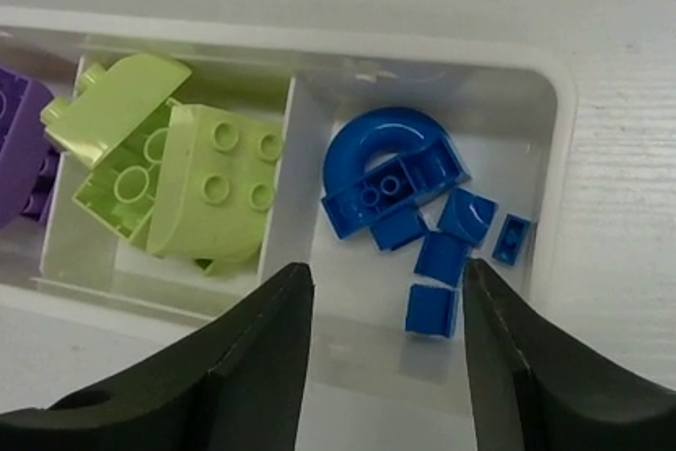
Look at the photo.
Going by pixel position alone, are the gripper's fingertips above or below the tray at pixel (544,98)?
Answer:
In the image, the gripper's fingertips are below the tray at pixel (544,98).
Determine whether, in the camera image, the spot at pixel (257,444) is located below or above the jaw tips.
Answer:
The spot at pixel (257,444) appears below the jaw tips in the camera image.
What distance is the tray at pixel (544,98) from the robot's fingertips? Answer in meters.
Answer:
The tray at pixel (544,98) is 0.070 meters away.
